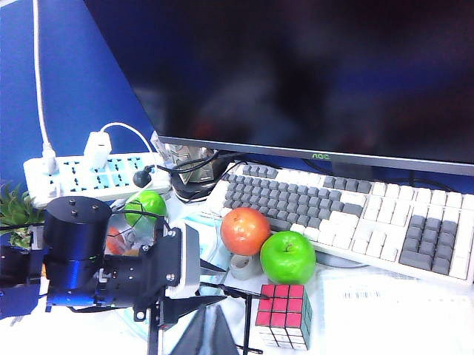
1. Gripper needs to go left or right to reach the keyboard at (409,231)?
right
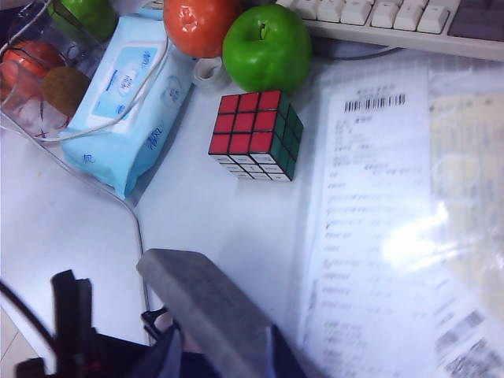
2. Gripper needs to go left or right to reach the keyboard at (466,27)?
right
